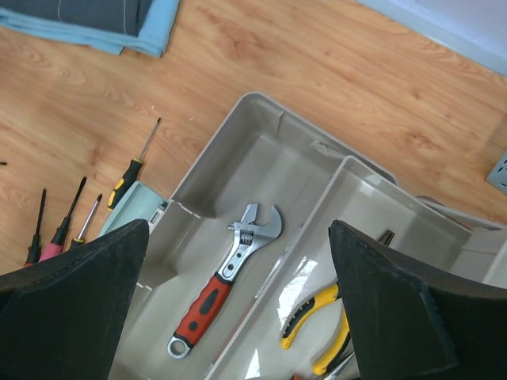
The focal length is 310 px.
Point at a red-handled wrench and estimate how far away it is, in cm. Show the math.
Position in the image: (252, 237)
Opposite edges: (168, 343), (273, 206)
Apparent size = sqrt((273 - 168)^2 + (343 - 206)^2) = 173 px
Real size ≈ 24.6 cm
Depth = focal length * real size / apparent size = 310 * 24.6 / 173 = 44.1 cm
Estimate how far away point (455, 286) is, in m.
0.072
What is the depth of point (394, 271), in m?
0.085
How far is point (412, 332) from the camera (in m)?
0.075
